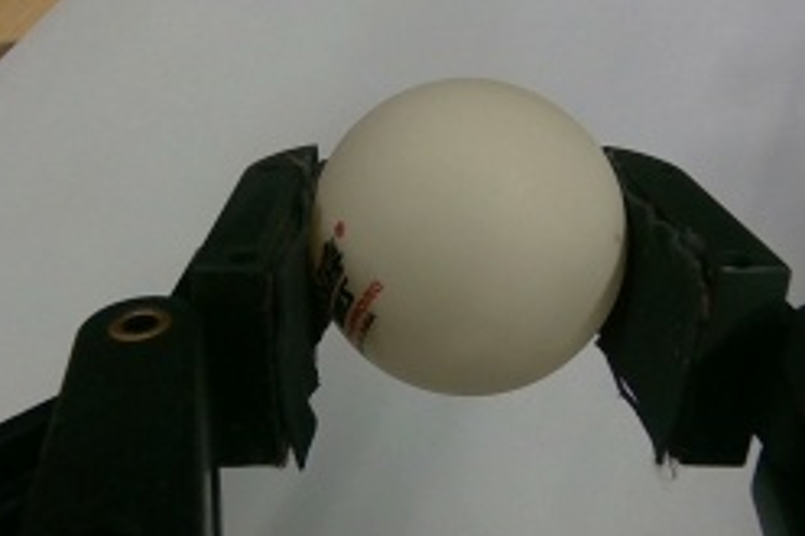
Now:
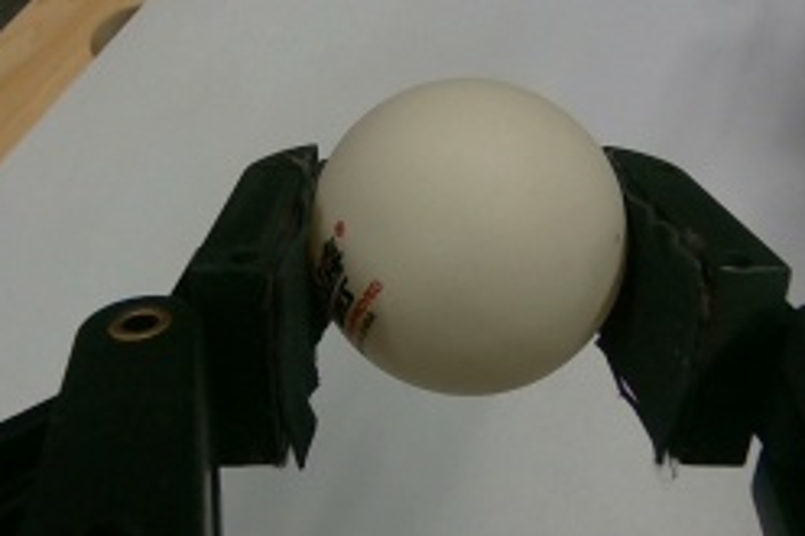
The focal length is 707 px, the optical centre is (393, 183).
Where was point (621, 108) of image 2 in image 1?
hidden
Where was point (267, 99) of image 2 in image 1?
[154, 194]
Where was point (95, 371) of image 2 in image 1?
on the gripper
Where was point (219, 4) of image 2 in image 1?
[107, 55]
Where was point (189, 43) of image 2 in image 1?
[64, 107]
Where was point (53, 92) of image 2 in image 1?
out of view
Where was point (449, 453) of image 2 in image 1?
out of view
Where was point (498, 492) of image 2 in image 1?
out of view
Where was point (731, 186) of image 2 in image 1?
hidden
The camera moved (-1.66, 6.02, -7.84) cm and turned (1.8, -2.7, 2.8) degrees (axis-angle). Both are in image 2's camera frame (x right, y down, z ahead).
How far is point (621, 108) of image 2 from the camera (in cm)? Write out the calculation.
Same point in image 1: hidden, so can't triangulate
Estimated depth ≈ 33.1 cm
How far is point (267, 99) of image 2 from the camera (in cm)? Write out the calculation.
Same point in image 1: (154, 194)
Lens distortion: small
Corrected for the turn = (154, 194) rotated by (-1.8, 2.7, -2.8) degrees = (192, 227)
Parallax in y = 227 - 99 = 128 px
Pixels from centre = 227 - 183 = 44 px
Depth = (focal length × move down - pixels from centre × move ahead) / parallax = (707 × 6.02 - 44 × (-7.84)) / 128 = (4256.14 - (-344.96)) / 128 = 4601.1 / 128 = 35.9 cm
